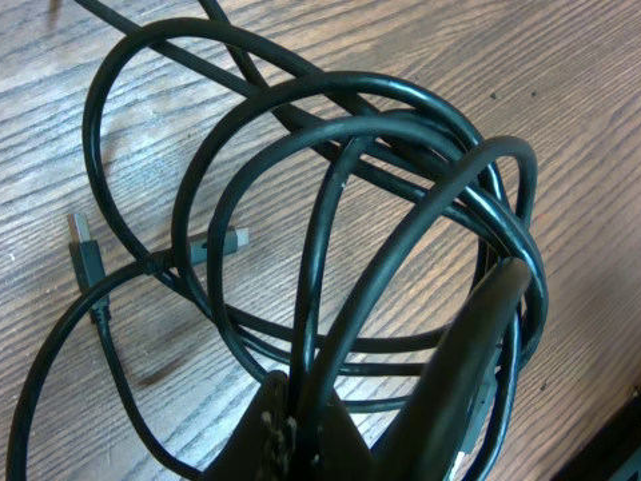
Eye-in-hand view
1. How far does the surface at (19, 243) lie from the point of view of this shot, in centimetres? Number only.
17.7
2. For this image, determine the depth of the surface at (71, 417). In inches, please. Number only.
7.4
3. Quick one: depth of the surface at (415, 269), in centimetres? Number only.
25.3
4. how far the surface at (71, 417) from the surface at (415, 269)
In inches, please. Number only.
7.4
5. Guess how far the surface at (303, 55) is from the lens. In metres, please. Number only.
0.220
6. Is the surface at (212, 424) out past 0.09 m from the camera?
Yes.
